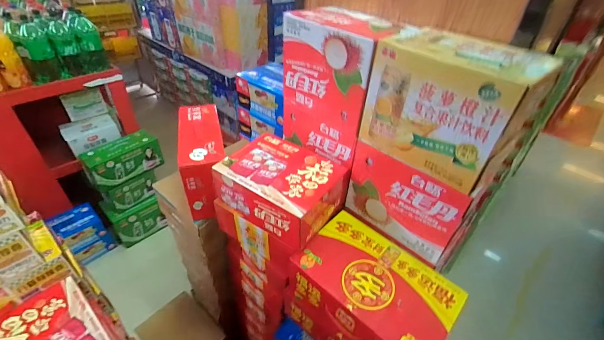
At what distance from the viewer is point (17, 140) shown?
1469mm

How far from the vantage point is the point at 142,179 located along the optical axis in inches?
73.36

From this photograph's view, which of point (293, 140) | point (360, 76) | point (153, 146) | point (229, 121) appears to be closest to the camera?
point (360, 76)

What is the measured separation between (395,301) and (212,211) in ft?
1.78

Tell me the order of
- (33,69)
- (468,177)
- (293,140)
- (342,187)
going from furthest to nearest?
1. (33,69)
2. (293,140)
3. (342,187)
4. (468,177)

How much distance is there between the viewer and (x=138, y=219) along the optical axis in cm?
191.9

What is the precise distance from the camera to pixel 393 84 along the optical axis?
55.9cm

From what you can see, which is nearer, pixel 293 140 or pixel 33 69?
pixel 293 140

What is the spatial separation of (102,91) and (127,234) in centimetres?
90.4

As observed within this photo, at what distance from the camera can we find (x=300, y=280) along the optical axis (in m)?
0.70

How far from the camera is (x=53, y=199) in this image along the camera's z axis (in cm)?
171.7

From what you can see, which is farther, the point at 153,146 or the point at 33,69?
the point at 153,146

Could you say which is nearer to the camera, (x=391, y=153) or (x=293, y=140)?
(x=391, y=153)

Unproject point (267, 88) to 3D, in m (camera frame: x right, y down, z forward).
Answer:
(-0.123, -0.297, 1.077)

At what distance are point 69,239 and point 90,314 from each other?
134.3 cm

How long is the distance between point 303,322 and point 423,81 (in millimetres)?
628

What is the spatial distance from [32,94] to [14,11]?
1.237 feet

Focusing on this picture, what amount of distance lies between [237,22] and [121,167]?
121.5 cm

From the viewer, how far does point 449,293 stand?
62.2 cm

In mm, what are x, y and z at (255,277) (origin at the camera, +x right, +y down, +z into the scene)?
(-141, 328, 907)

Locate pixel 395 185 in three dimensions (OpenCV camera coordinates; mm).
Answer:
(206, 34, 656)

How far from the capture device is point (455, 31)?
60.8 centimetres

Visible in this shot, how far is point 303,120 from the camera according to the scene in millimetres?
807
